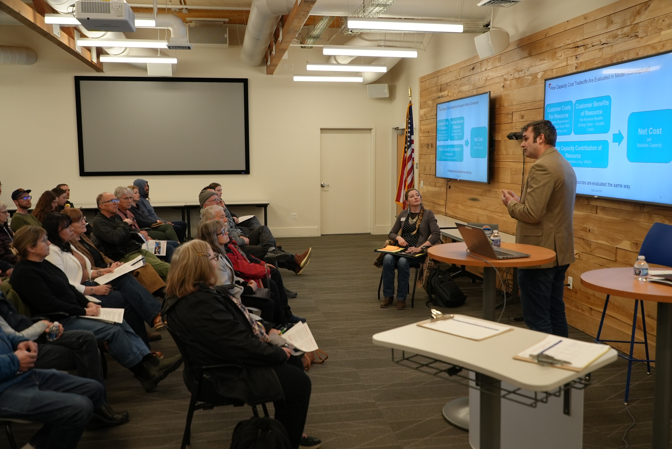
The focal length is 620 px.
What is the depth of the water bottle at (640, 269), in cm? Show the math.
Endpoints: (641, 255), (640, 280)
Actual size ≈ 12.1 cm
Apparent size = √((641 − 640)² + (280 − 255)²) = 25 px
Distance = focal length × actual size ÷ apparent size = 620 × 12.1 ÷ 25 = 300.1 cm
